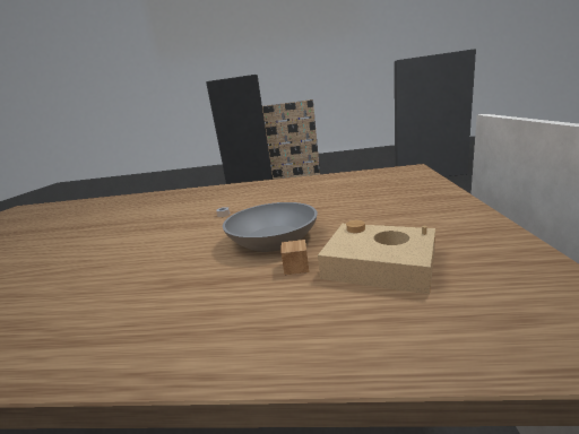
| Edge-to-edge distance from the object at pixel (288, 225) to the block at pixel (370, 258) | 4.3 cm |
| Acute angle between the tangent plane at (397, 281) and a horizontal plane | 90 deg |
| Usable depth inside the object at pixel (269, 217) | 3.5 cm |
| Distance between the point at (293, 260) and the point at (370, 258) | 10.0 cm |
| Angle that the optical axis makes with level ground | 20 deg |
